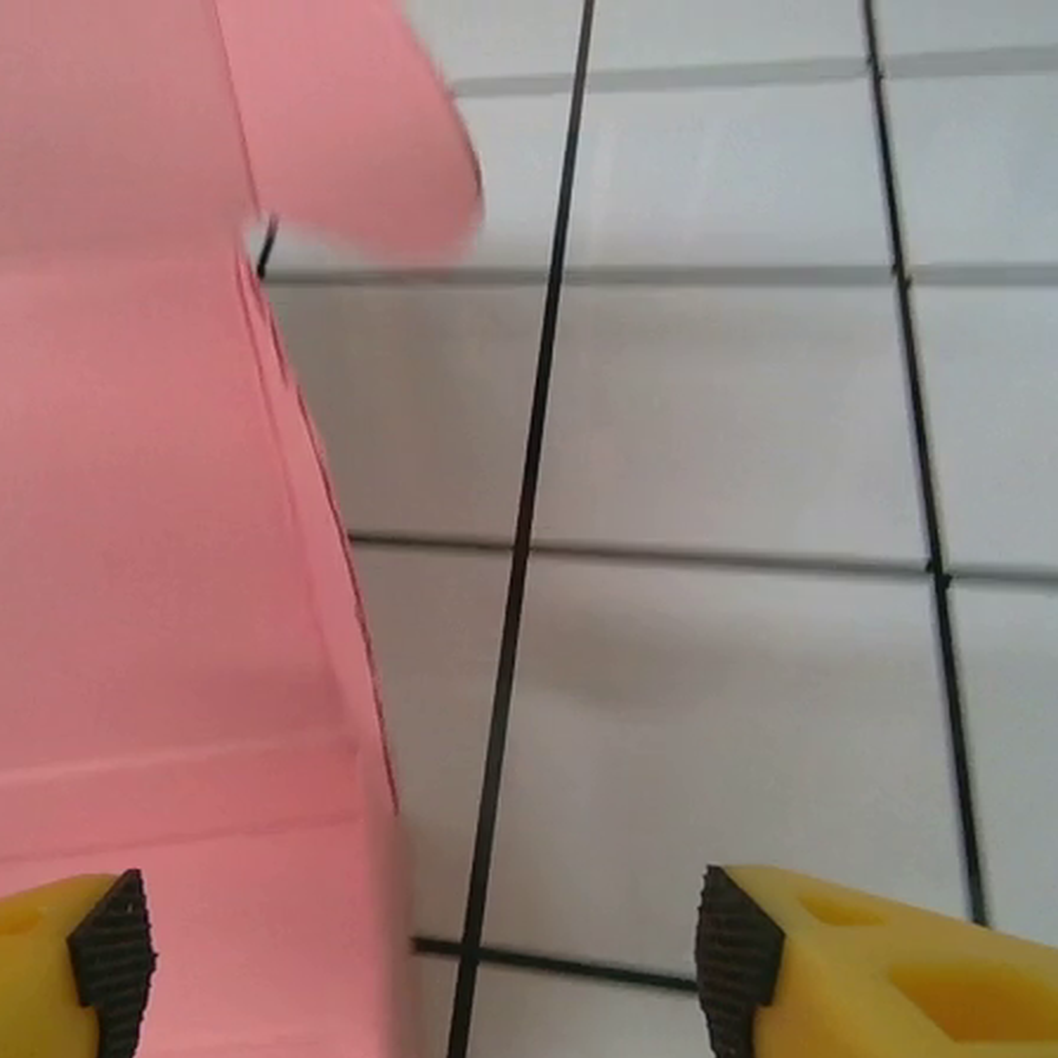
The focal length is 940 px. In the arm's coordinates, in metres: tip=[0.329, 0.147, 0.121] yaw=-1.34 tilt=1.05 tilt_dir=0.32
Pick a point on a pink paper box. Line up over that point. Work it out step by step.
Pink paper box: pixel (5, 612)
Spot straight below the gripper: (512, 1050)
Offset right in the image ≈ -0.072 m
Offset up in the image ≈ 0.059 m
Image right, in the arm's axes = (cos(yaw), sin(yaw)) = (cos(-1.34), sin(-1.34)) = (0.229, -0.973)
Image up, in the arm's axes = (-sin(yaw), cos(yaw)) = (0.973, 0.229)
Move = offset right × image right + offset up × image up = -0.072 × (0.229, -0.973) + 0.059 × (0.973, 0.229) = (0.041, 0.084) m
New position = tip + move = (0.329, 0.147) + (0.041, 0.084) = (0.370, 0.231) m
Length of the move = √(0.041² + 0.084²) = 0.093 m
Lined up before the move (within 0.02 m)? 0.093 ≥ 0.02, so no
